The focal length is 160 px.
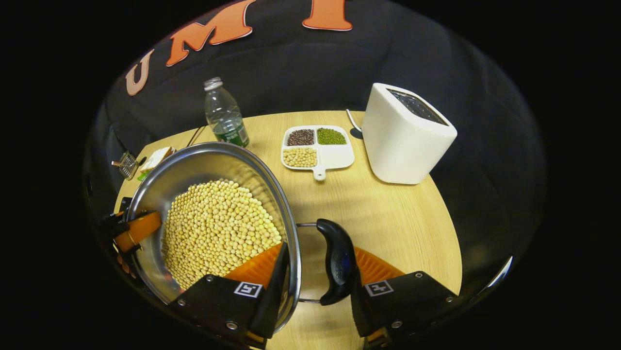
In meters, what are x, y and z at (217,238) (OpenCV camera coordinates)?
(-0.116, 0.083, 0.154)

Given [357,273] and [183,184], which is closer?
[357,273]

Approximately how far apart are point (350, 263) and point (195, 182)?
9.14 inches

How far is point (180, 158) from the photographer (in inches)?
6.03

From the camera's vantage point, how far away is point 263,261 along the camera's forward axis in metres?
0.10

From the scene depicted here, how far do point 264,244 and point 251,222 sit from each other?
3.4 cm

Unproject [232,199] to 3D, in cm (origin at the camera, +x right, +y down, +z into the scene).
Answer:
(-10.5, 3.1, 18.7)

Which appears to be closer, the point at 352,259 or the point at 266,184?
the point at 352,259

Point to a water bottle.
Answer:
[224, 114]

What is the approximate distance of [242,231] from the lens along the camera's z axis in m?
0.16

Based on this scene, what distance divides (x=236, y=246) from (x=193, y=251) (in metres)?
0.07

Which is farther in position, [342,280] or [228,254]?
[228,254]

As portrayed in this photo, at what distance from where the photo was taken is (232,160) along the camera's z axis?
6.54 inches

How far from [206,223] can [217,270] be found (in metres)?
0.07

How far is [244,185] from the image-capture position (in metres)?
0.19

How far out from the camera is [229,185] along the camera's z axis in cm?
19.7

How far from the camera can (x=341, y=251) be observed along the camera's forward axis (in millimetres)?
104

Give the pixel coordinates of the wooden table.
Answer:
(388,218)

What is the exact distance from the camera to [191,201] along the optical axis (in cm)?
17.9
